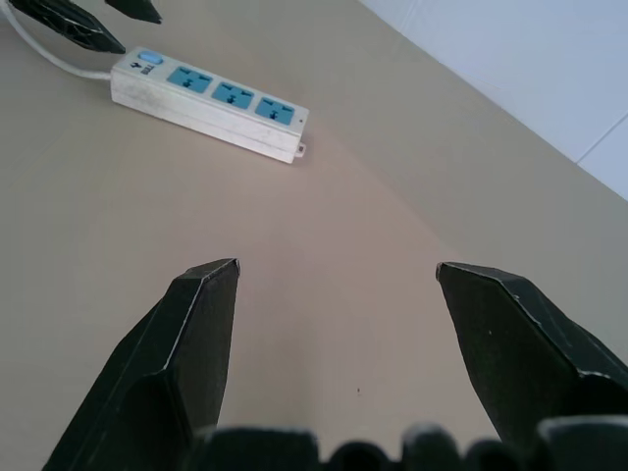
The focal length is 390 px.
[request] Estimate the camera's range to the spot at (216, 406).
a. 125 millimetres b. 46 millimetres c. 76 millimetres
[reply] c
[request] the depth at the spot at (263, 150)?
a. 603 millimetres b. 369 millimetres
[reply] b
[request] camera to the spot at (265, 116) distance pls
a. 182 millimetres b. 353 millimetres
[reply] b
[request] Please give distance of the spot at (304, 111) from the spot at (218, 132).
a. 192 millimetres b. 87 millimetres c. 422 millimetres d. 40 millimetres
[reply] b
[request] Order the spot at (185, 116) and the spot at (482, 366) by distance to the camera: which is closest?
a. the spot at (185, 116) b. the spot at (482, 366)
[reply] b
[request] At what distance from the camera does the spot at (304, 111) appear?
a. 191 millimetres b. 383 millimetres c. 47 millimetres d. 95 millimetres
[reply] b
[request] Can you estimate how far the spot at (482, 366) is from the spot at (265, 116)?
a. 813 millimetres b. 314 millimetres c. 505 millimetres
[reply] b
